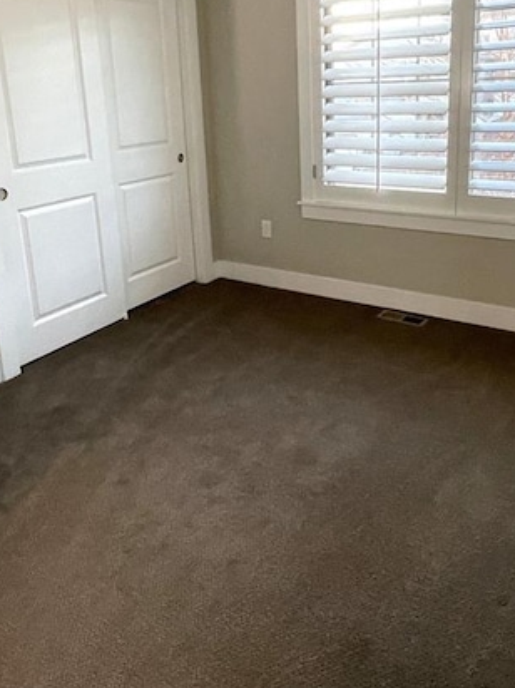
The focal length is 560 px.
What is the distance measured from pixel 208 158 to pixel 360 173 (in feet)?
3.76

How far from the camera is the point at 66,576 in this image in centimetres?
183

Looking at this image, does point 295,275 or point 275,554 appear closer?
point 275,554

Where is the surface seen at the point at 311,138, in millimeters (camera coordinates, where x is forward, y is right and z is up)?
(3281, 337, 1287)

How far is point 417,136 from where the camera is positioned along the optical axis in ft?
9.55

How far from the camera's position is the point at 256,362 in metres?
2.92

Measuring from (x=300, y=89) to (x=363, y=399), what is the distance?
1886mm

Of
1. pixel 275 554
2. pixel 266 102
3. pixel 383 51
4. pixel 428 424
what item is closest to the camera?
pixel 275 554

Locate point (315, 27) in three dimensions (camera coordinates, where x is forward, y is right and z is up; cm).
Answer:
(297, 34, 186)

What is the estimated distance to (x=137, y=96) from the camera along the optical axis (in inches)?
125

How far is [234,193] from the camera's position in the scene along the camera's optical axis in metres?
3.81

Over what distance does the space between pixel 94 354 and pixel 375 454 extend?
161 cm

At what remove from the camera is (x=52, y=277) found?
119 inches

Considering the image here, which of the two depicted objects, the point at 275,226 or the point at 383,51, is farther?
the point at 275,226

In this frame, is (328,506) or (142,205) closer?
(328,506)

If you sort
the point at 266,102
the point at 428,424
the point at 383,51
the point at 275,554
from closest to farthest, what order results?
the point at 275,554
the point at 428,424
the point at 383,51
the point at 266,102

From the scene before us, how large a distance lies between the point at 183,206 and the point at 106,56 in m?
1.12

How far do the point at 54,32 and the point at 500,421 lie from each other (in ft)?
9.00

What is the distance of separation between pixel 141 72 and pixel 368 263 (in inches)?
71.4

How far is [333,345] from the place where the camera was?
3031 millimetres

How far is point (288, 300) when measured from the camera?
3.67m

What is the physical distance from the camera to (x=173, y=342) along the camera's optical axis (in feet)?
10.5

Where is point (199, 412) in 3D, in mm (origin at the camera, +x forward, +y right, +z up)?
(2545, -244, -255)
